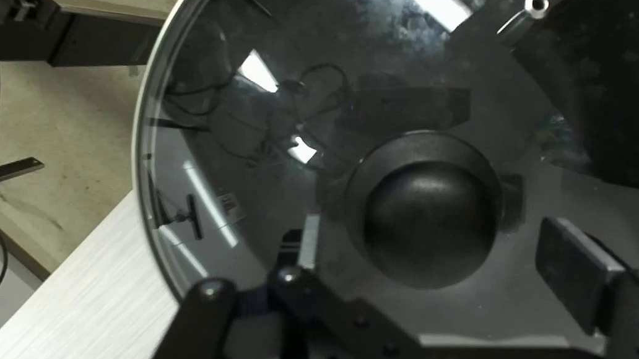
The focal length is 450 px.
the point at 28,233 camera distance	1.33 m
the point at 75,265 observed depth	0.35 m
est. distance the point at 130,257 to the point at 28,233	1.20 m
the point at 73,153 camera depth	1.25 m
